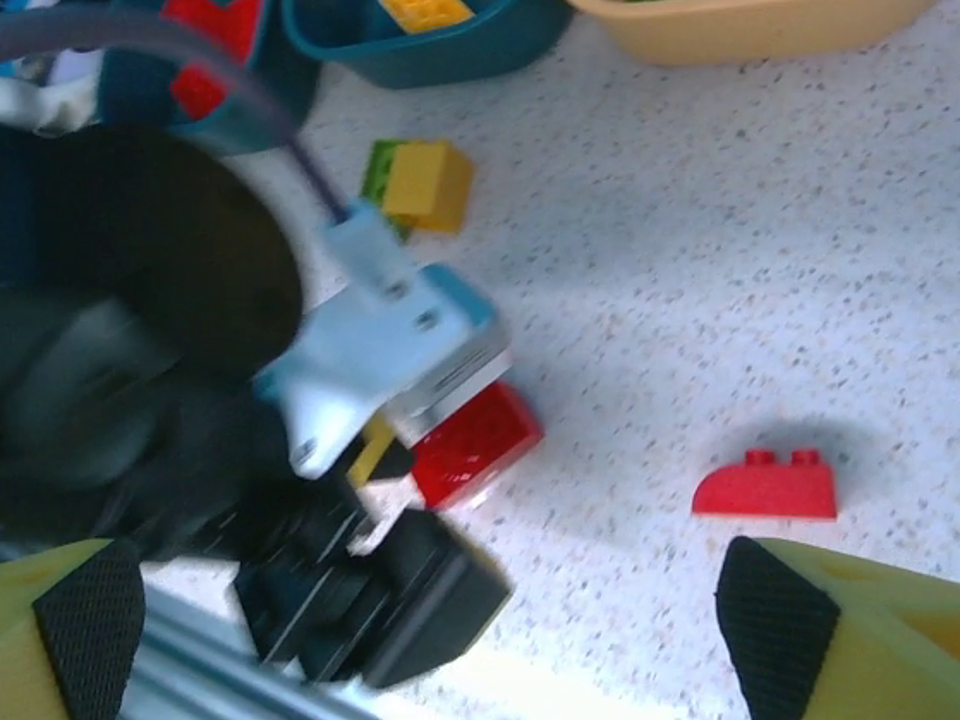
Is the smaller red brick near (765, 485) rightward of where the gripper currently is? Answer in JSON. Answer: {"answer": true}
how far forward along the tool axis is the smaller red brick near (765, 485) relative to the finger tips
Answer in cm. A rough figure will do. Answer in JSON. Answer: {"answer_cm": 12}
